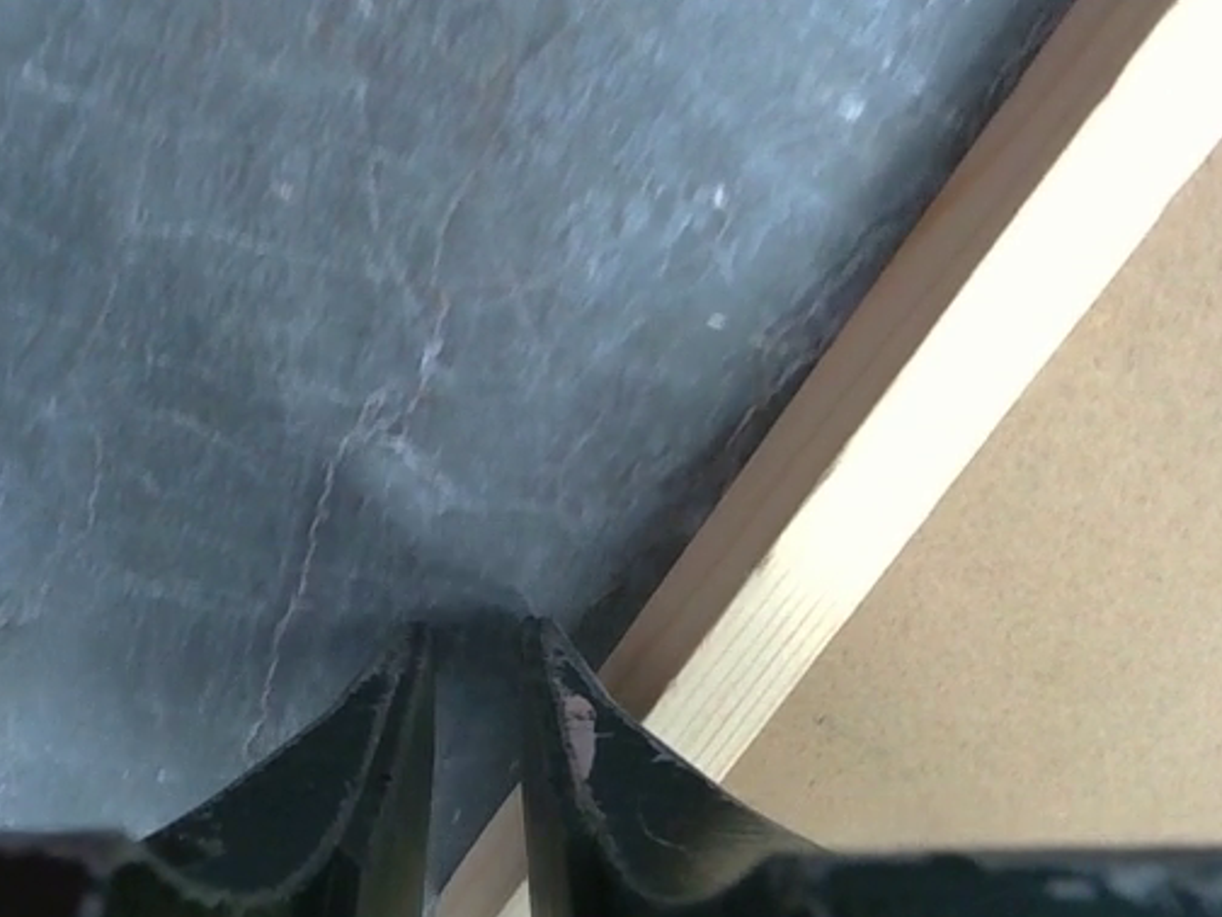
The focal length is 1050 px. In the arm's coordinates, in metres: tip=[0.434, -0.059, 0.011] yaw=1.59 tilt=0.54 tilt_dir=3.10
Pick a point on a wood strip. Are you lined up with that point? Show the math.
Wood strip: pixel (1194, 10)
Where the gripper would land: (472, 633)
Offset right in the picture ≈ 0.082 m
Offset up in the picture ≈ 0.080 m
Picture right, in the arm's axes = (cos(yaw), sin(yaw)) = (cos(1.59), sin(1.59)) = (-0.019, 1.000)
Picture up, in the arm's axes = (-sin(yaw), cos(yaw)) = (-1.000, -0.019)
Move = offset right * picture right + offset up * picture up = 0.082 * (-0.019, 1.000) + 0.080 * (-1.000, -0.019) = (-0.082, 0.080) m
Goal = tip + move = (0.434, -0.059) + (-0.082, 0.080) = (0.352, 0.021) m
Distance to move = sqrt((-0.082)^2 + 0.080^2) = 0.115 m
Lined up (within 0.02 m)? 0.115 >= 0.02, so no
